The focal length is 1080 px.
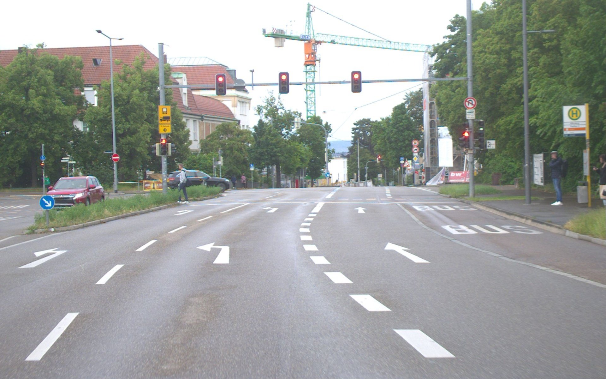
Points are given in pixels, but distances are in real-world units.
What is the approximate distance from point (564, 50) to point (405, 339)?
43.2 metres

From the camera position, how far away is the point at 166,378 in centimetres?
784

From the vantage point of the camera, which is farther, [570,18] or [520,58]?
[520,58]

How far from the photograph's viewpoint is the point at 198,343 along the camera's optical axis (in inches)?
374

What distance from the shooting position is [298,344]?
9376mm

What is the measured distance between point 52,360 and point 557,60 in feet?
137

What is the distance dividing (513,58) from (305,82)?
10421 millimetres

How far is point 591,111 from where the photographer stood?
35206 mm

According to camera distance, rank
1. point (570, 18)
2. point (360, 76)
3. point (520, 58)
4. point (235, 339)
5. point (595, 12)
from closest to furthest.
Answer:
point (235, 339) → point (595, 12) → point (570, 18) → point (360, 76) → point (520, 58)

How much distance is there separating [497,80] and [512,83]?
1.92 m

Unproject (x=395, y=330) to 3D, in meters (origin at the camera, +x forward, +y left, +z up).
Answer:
(10.26, -0.89, -1.37)

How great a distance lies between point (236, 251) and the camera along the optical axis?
790 inches

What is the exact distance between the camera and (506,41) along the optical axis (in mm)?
54347

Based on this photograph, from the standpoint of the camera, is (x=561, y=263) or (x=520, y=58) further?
(x=520, y=58)

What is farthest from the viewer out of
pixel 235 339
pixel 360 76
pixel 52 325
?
pixel 360 76

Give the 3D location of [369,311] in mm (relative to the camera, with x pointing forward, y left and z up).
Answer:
(11529, -729, -1332)

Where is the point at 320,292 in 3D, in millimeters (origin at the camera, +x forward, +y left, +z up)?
(13600, -247, -1332)

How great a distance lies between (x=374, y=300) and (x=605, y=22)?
3109 centimetres

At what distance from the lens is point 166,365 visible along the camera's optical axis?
8.47 meters

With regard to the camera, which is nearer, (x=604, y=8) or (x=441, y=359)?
(x=441, y=359)

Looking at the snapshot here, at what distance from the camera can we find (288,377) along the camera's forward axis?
7.94m

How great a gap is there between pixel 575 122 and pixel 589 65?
547 cm

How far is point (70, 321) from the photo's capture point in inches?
432
